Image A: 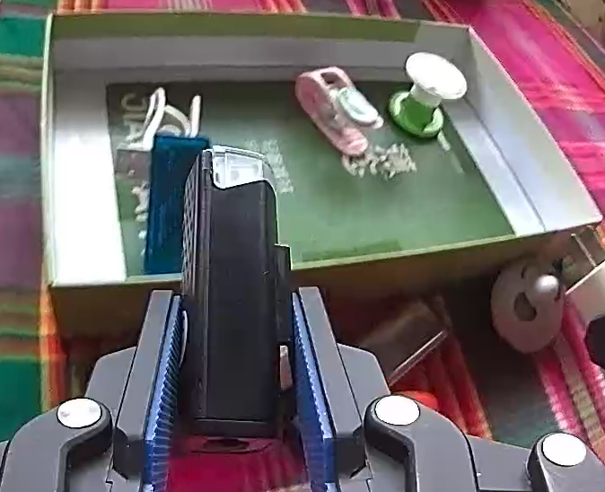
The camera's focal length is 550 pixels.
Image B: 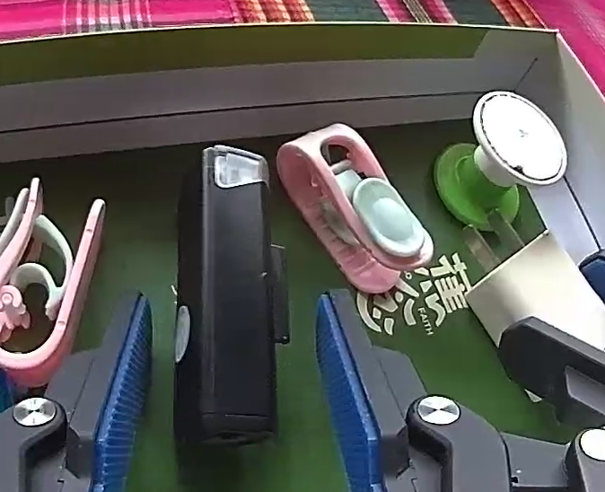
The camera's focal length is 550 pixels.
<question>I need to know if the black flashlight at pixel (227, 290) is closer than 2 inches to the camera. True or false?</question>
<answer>False</answer>
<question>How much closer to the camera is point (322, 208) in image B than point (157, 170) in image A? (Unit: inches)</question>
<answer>1.5 inches</answer>
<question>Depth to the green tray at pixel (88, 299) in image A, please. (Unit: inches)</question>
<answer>6.3 inches</answer>
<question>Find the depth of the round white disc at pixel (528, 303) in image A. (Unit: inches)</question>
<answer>8.7 inches</answer>
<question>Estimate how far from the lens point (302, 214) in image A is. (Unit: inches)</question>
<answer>9.3 inches</answer>
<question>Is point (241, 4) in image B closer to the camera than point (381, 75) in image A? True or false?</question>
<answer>True</answer>
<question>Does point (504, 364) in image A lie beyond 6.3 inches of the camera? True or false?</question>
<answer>True</answer>
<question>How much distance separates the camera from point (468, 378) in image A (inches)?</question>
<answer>8.5 inches</answer>
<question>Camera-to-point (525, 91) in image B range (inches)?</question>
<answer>8.2 inches</answer>
